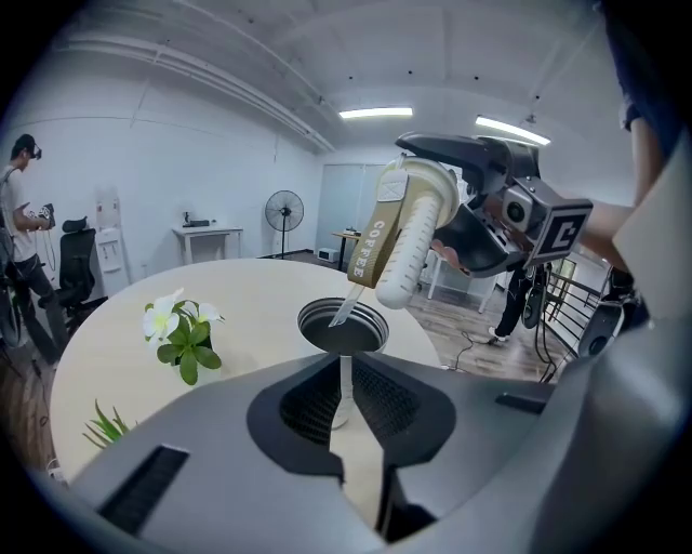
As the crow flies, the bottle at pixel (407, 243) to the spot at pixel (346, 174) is 162.7 inches.
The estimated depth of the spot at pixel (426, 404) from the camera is 1.9 inches.
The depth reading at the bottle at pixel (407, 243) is 3.9 inches.
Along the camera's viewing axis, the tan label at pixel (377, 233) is 4.6 inches out.
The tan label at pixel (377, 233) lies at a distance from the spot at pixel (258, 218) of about 124.9 inches.
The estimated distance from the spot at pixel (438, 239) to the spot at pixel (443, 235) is 0.3 inches.
